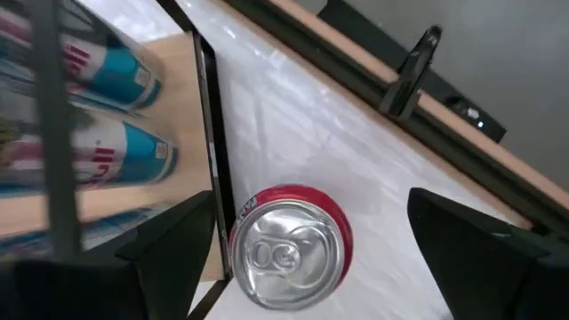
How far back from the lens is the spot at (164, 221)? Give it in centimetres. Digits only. 7.9
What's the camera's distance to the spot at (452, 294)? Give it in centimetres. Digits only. 8.3
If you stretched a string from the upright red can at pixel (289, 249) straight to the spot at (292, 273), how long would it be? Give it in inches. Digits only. 0.5
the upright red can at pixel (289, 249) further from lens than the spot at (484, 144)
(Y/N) N
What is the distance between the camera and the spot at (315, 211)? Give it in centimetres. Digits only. 14.2
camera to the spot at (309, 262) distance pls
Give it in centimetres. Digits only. 14.0
